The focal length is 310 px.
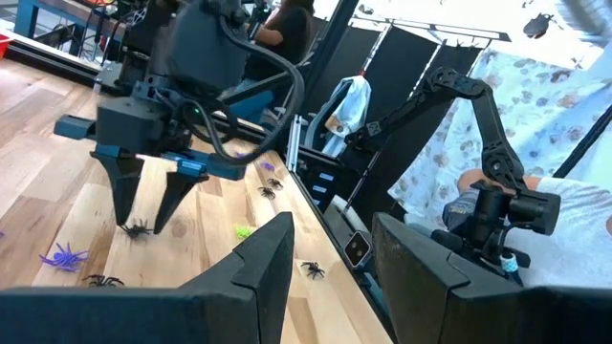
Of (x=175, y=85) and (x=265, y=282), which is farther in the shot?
(x=175, y=85)

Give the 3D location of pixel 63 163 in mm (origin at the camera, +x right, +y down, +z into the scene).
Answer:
(-302, -13, 378)

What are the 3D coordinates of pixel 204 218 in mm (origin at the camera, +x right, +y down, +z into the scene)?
(-140, 59, 418)

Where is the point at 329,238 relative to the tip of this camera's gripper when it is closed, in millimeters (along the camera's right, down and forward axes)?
(27, 91, 426)

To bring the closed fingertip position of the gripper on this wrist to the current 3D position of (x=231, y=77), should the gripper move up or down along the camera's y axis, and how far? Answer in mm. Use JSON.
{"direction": "up", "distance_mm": 101}

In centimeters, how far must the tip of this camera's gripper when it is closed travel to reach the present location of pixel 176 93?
23.5

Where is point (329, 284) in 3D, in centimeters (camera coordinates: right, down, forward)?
(2.9, 14.9, 42.0)

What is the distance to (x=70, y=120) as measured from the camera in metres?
0.30

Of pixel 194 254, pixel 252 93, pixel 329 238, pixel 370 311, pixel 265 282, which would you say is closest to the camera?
pixel 265 282

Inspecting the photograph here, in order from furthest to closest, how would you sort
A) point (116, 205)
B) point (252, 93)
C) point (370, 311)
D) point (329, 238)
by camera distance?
point (252, 93) > point (329, 238) > point (370, 311) > point (116, 205)

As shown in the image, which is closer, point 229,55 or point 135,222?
point 229,55

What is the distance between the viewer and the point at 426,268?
6.8cm

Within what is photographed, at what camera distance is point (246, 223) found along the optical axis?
0.46 meters

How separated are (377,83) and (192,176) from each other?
7.468ft

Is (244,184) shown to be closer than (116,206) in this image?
No

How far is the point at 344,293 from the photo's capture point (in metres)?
0.42

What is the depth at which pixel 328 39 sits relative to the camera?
2.298 ft

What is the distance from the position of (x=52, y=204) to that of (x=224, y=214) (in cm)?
19.7

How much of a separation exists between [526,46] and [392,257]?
9.022 feet

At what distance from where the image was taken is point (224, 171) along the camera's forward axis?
30.2cm

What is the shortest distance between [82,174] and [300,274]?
0.30 metres

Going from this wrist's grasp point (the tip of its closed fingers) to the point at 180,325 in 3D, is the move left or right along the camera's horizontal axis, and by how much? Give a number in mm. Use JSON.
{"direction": "left", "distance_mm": 25}

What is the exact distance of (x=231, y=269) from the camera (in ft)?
0.21

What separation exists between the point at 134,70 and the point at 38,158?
0.33 m

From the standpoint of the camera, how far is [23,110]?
0.44m

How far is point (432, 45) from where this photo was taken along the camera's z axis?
216.2cm

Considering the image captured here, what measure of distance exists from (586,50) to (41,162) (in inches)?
109.52
